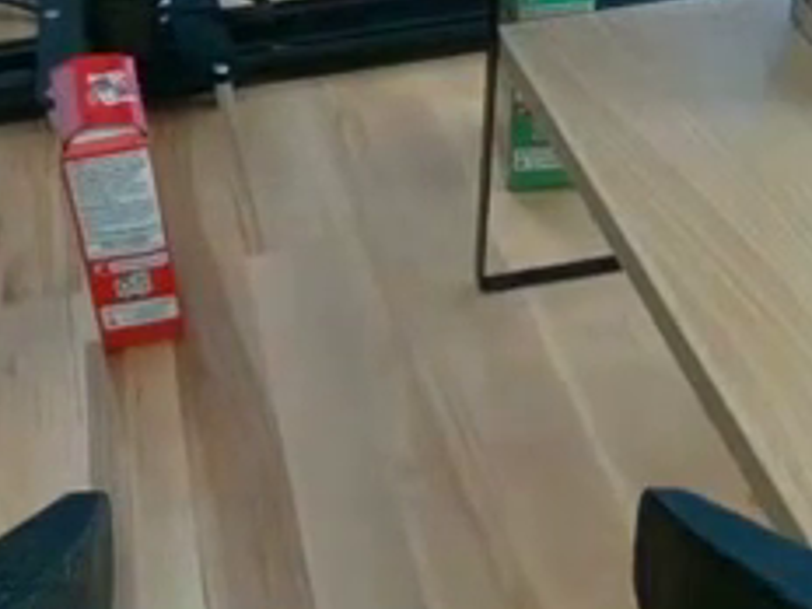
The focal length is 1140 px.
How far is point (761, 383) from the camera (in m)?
0.329
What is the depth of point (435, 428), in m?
0.520
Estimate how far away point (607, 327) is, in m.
0.560
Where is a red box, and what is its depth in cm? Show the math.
Pixel: (99, 117)
Edges: (85, 56), (145, 340)
Span in the image = sqrt((145 - 85)^2 + (340 - 56)^2) = 290 px
Physical span: about 13.9 cm
Distance from the camera = focal length * physical span / span in the image = 1140 * 13.9 / 290 = 54.6 cm
